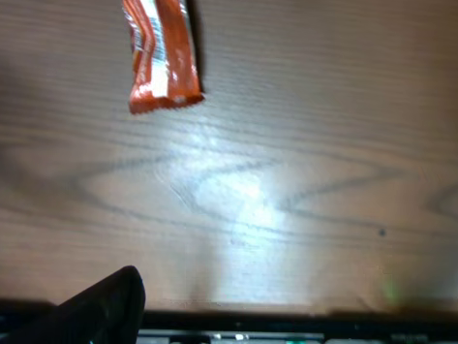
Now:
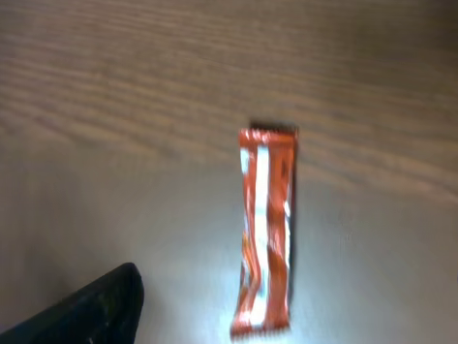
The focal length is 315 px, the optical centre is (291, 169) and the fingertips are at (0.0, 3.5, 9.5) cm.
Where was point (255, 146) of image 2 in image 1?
out of view
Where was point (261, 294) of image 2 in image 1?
[158, 54]
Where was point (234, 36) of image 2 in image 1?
out of view
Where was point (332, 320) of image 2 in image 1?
[252, 89]
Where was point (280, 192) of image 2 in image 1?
out of view
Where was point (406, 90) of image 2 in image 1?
out of view
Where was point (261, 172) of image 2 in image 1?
out of view
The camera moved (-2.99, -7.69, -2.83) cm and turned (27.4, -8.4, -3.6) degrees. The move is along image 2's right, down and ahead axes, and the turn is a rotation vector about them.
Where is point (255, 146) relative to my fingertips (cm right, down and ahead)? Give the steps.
Same point in image 1: out of view, so can't triangulate
Estimated depth ≈ 26.9 cm
Right of the camera = (x - centre x) × depth / focal length = (255 - 291) × 26.9 / 315 = -3.1 cm
Down from the camera = (y - centre y) × depth / focal length = (146 - 169) × 26.9 / 315 = -2.0 cm
From the fingertips = (right, down, depth) - fingertips = (-3.1, -2.0, 26.9) - (0.0, 3.5, 9.5) = (-3.1, -5.5, 17.4) cm
Would the fingertips close on that exact spot? no
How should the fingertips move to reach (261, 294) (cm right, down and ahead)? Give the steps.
Same point in image 1: (158, 54)
Lens distortion: small
With the camera's turn undone = (158, 54) rotated by (-27.4, 8.4, 3.6) degrees = (218, 205)
Disparity in y = 205 - 294 = -89 px
Pixels from centre = 205 - 169 = 36 px
Depth = (focal length × move down - pixels from centre × move ahead) / disparity = (315 × (-7.69) - 36 × (-2.83)) / (-89) = (-2422.35 - (-101.88)) / (-89) = -2320.47 / (-89) = 26.1 cm
Right of the camera = (x - centre x) × depth / focal length = (261 - 291) × 26.1 / 315 = -2.5 cm
Down from the camera = (y - centre y) × depth / focal length = (294 - 169) × 26.1 / 315 = 10.4 cm
From the fingertips = (right, down, depth) - fingertips = (-2.5, 10.4, 26.1) - (0.0, 3.5, 9.5) = (-2.5, 6.9, 16.6) cm
Would the fingertips close on that exact spot? no
